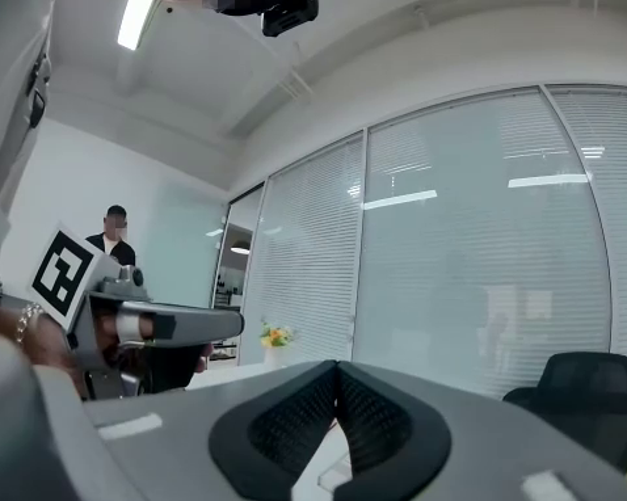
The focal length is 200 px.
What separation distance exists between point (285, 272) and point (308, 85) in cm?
189.7

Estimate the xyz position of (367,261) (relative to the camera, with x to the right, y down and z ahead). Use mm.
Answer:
(266, 53, 941)

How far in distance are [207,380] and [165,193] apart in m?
2.101

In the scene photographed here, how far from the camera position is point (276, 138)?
2.070 meters

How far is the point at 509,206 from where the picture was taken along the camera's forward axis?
55.3cm

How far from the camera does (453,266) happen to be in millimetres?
665

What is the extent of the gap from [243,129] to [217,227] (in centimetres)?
152.3

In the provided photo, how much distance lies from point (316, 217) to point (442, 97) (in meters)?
1.071

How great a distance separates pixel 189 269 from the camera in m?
2.112

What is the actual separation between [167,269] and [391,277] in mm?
2243

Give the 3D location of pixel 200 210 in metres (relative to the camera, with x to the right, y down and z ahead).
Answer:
(-1.382, -0.493, 2.269)

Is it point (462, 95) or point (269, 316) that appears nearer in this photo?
point (462, 95)

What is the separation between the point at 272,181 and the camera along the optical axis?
186.9cm

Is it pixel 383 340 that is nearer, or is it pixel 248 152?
pixel 383 340

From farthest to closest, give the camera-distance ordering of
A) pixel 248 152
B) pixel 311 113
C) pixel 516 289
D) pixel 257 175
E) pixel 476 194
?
pixel 248 152, pixel 257 175, pixel 311 113, pixel 476 194, pixel 516 289

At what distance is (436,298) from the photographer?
680mm

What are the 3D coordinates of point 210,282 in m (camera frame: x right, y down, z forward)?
(-1.249, 0.373, 2.269)

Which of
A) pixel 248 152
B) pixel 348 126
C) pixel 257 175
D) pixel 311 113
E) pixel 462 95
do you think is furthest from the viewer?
pixel 248 152

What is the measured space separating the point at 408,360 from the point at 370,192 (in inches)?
33.81

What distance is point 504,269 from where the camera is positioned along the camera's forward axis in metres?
0.526

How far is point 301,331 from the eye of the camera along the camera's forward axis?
111.1cm

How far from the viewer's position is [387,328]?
784mm
